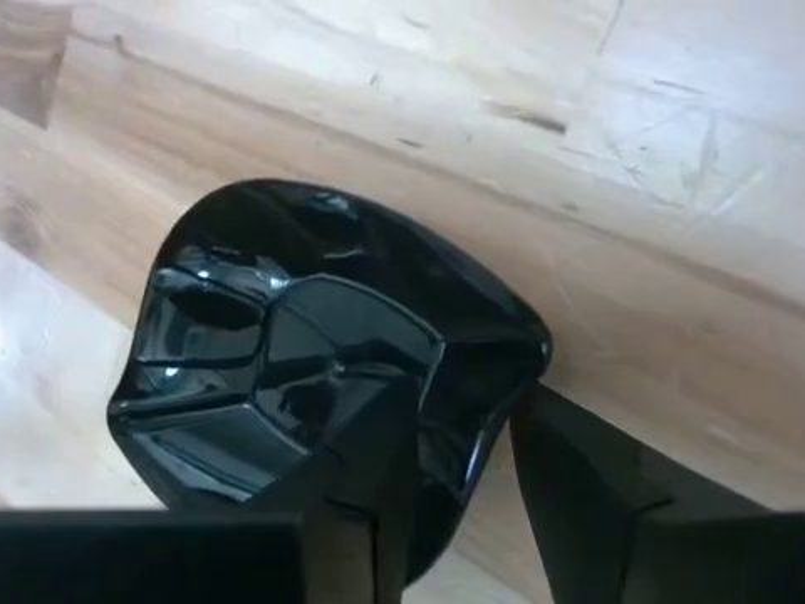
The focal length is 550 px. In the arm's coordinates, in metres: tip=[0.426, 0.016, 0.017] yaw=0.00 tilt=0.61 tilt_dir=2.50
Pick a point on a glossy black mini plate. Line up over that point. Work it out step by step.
Glossy black mini plate: at (322, 363)
Where the gripper would land: (465, 396)
Offset right in the image ≈ -0.025 m
Offset up in the image ≈ 0.006 m
Image right, in the arm's axes = (cos(yaw), sin(yaw)) = (cos(0.00), sin(0.00)) = (1.000, 0.000)
Image up, in the arm's axes = (-sin(yaw), cos(yaw)) = (0.000, 1.000)
Move = offset right × image right + offset up × image up = -0.025 × (1.000, 0.000) + 0.006 × (0.000, 1.000) = (-0.025, 0.006) m
Goal = tip + move = (0.426, 0.016) + (-0.025, 0.006) = (0.401, 0.022) m
Distance to move = √((-0.025)² + 0.006²) = 0.026 m
Lined up before the move (within 0.02 m)? 0.026 ≥ 0.02, so no
